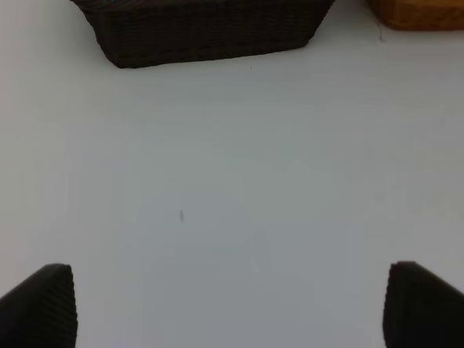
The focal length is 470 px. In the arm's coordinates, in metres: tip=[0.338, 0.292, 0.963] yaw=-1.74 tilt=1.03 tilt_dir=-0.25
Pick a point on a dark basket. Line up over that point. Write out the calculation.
Dark basket: at (213, 26)
Going straight down, the gripper lands: below the picture
Offset right in the picture ~ 0.021 m
Offset up in the picture ~ 0.362 m
Picture right, in the arm's axes = (cos(yaw), sin(yaw)) = (cos(-1.74), sin(-1.74)) = (-0.168, -0.986)
Picture up, in the arm's axes = (-sin(yaw), cos(yaw)) = (0.986, -0.168)
Move = offset right * picture right + offset up * picture up = 0.021 * (-0.168, -0.986) + 0.362 * (0.986, -0.168) = (0.353, -0.082) m
New position = tip + move = (0.338, 0.292) + (0.353, -0.082) = (0.691, 0.210) m
Length of the move = sqrt(0.353**2 + (-0.082)**2) = 0.362 m
Lined up already (within 0.02 m)? 0.362 >= 0.02, so no
